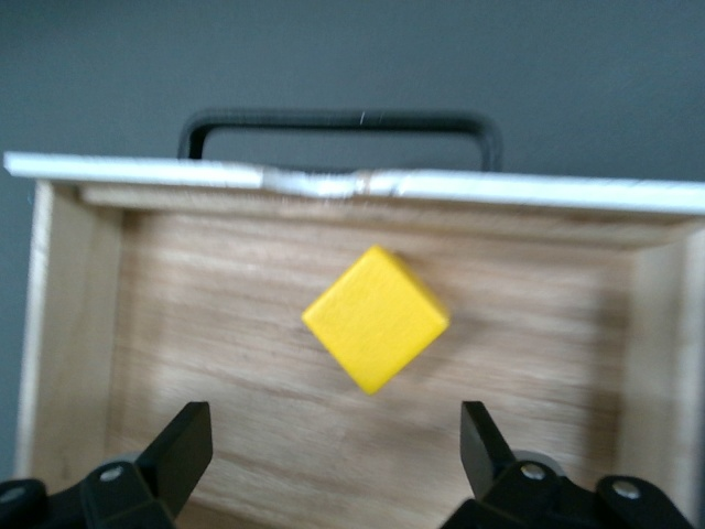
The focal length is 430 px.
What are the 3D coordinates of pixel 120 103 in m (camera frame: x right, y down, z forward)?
(-0.211, -0.147, 0.380)

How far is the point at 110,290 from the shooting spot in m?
0.263

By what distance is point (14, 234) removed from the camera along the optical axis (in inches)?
16.19

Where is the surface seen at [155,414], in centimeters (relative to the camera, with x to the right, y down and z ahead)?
(-12.5, 9.3, 26.6)

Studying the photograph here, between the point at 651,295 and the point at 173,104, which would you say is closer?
the point at 651,295

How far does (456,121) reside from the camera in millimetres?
201

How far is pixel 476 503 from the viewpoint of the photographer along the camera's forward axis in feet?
0.288

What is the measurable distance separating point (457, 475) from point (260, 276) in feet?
0.509

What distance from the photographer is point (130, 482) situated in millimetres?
103

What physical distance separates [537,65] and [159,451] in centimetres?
32.9

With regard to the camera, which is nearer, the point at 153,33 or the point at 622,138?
the point at 622,138

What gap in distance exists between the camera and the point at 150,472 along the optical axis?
0.375 ft

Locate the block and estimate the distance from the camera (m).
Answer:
(375,316), 0.189 m

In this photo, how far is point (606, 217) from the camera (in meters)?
0.171

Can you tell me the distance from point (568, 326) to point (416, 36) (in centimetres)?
23.8

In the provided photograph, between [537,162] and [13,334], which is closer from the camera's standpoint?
[537,162]

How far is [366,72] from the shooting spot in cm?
33.1

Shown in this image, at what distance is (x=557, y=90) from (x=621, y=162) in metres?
0.068
